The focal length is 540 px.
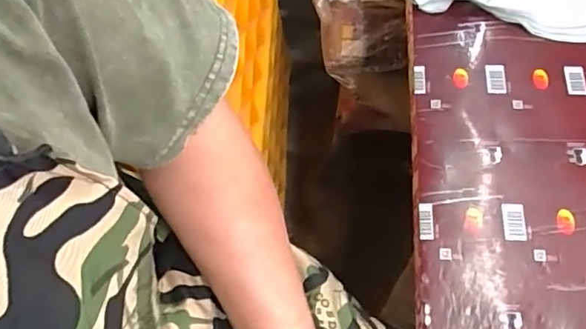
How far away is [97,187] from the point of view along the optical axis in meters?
0.274

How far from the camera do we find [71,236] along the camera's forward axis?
0.265 meters

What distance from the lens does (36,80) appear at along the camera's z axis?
24.3 centimetres

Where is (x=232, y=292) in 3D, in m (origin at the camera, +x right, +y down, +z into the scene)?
(-0.045, 0.099, 0.432)

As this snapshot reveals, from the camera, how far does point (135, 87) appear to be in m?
0.327

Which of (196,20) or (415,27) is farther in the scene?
(415,27)

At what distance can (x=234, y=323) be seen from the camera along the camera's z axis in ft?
1.469

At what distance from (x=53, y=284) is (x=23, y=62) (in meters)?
0.099

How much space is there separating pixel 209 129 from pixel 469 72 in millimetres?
357

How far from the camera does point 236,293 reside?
43.0 cm

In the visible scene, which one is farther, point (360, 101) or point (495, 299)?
point (360, 101)

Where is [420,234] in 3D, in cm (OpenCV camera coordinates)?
(13.3, 7.1, 54.2)

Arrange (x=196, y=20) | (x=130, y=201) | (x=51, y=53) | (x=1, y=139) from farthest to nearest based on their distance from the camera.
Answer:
(x=196, y=20) → (x=130, y=201) → (x=51, y=53) → (x=1, y=139)

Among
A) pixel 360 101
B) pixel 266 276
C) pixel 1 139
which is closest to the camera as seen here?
pixel 1 139

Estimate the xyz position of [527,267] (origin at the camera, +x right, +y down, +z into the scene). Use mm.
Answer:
(232, 102, 512)

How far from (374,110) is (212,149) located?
682mm

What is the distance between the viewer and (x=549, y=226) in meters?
0.525

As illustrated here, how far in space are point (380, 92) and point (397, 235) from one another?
520mm

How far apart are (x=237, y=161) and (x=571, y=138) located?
0.384 m

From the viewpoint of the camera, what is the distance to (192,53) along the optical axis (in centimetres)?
37.2

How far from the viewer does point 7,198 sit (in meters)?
0.228

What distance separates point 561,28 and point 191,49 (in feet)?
1.564
